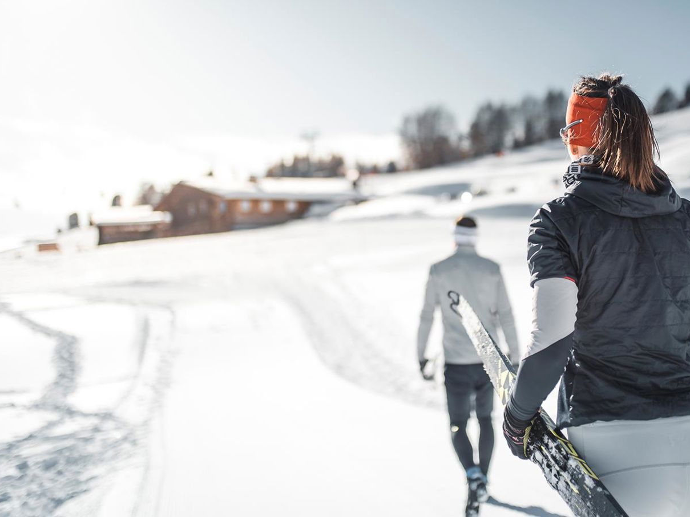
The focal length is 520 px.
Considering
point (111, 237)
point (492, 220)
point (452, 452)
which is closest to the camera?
point (452, 452)

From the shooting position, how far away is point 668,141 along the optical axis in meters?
50.3

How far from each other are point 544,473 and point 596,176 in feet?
3.23

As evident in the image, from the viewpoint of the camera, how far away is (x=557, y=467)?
5.21ft

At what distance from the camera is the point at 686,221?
1522mm

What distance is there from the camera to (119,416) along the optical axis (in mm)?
6017

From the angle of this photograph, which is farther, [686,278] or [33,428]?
[33,428]

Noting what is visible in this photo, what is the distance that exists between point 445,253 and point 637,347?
13.7 metres

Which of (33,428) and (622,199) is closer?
(622,199)

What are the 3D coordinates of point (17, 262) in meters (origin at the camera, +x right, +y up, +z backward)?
(-5.61, -0.07, -9.75)

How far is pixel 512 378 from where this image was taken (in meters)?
2.01

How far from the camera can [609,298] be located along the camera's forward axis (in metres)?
1.46

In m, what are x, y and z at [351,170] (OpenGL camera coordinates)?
(1.17, 13.39, -79.89)

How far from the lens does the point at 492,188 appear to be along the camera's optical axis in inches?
1742

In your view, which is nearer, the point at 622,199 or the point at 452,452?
the point at 622,199

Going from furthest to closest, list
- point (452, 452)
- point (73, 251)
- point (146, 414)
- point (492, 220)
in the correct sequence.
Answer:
point (492, 220)
point (73, 251)
point (146, 414)
point (452, 452)

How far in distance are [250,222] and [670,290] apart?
38.9 metres

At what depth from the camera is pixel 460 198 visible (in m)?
37.3

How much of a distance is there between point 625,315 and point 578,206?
1.15 feet

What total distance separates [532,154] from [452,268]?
65789 millimetres

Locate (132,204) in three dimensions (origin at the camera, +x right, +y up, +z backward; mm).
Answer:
(-21498, 5553, -56271)

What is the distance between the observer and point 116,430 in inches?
223

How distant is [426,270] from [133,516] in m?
9.84
